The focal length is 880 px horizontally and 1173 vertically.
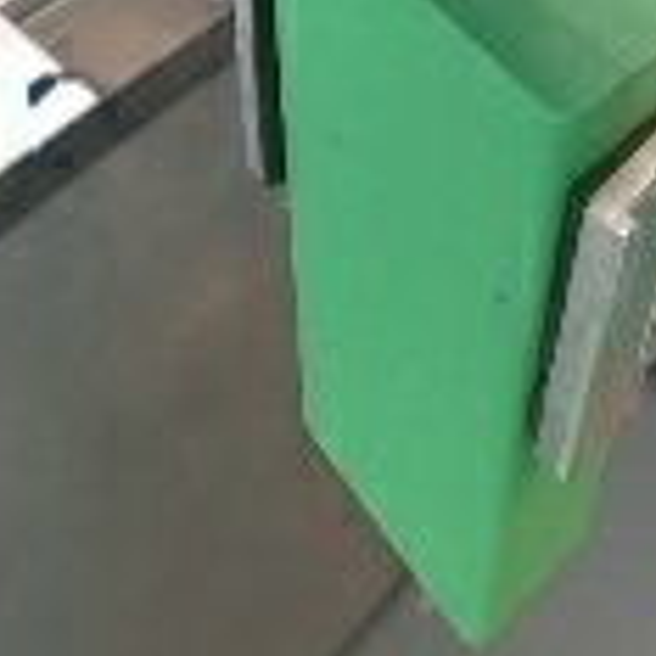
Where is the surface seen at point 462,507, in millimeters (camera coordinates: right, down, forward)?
(27, 27, 171)

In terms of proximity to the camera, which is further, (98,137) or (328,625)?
(328,625)

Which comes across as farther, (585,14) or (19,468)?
(19,468)

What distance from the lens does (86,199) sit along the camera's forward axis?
0.39 metres

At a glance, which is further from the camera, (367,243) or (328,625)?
(328,625)

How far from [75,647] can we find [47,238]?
0.13 metres

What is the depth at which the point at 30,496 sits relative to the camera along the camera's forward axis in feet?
1.19

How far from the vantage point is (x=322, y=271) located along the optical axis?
0.593 feet

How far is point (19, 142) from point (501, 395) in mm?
453

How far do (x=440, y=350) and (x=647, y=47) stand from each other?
0.181ft

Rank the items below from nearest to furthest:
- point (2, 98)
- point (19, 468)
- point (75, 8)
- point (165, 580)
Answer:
point (19, 468), point (165, 580), point (2, 98), point (75, 8)

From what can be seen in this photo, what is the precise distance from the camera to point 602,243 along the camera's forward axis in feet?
0.38

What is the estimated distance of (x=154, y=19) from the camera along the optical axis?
2.903 feet

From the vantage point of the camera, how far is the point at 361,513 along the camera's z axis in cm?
44.0

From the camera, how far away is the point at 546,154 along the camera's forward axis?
0.12 metres

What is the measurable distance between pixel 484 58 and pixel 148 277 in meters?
0.29

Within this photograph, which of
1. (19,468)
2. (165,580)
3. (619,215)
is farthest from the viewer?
(165,580)

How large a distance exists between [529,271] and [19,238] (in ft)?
0.94

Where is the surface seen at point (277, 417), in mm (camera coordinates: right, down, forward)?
(-24, 33, 421)

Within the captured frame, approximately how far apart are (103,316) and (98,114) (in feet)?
0.24

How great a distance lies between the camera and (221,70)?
0.42m

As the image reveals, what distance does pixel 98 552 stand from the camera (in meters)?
0.37

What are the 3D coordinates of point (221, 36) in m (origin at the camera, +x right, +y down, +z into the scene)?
(-0.051, -0.104, 0.438)
